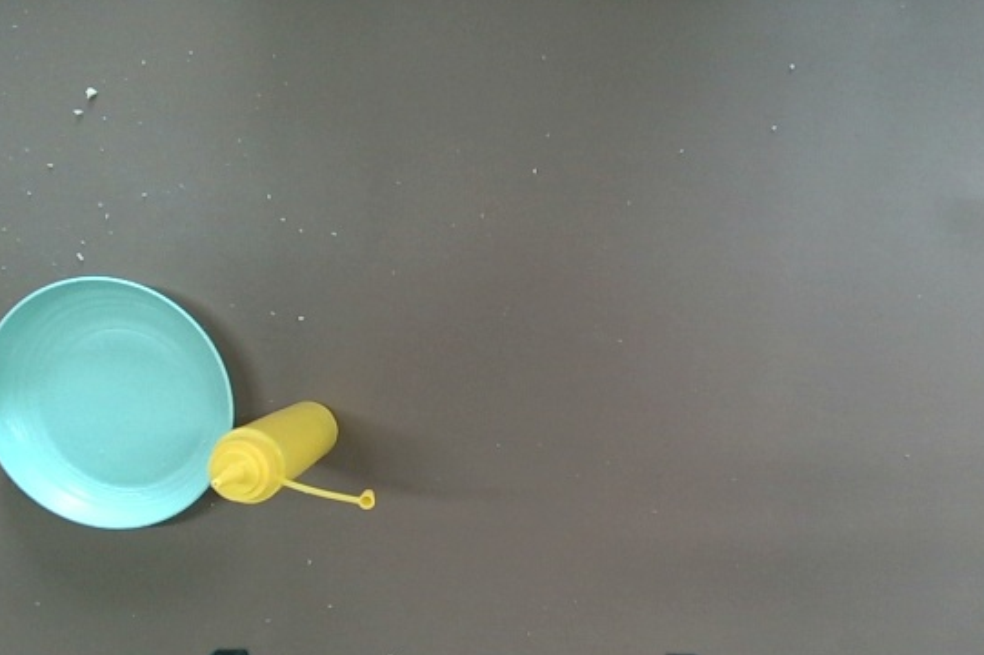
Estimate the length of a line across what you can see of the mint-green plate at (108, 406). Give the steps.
True span ≈ 19.6 cm
Edges: (59, 513), (147, 287)
Span in the image = √((147 − 59)² + (513 − 287)²) = 243 px
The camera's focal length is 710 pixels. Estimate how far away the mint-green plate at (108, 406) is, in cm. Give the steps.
Distance = focal length × true span ÷ span in the image = 710 × 19.6 ÷ 243 = 57.3 cm
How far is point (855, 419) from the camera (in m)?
0.573
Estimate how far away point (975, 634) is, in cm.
60.3
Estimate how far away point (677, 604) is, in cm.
59.7
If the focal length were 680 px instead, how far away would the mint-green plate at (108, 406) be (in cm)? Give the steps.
Distance = focal length × true span ÷ span in the image = 680 × 19.6 ÷ 243 = 54.8 cm
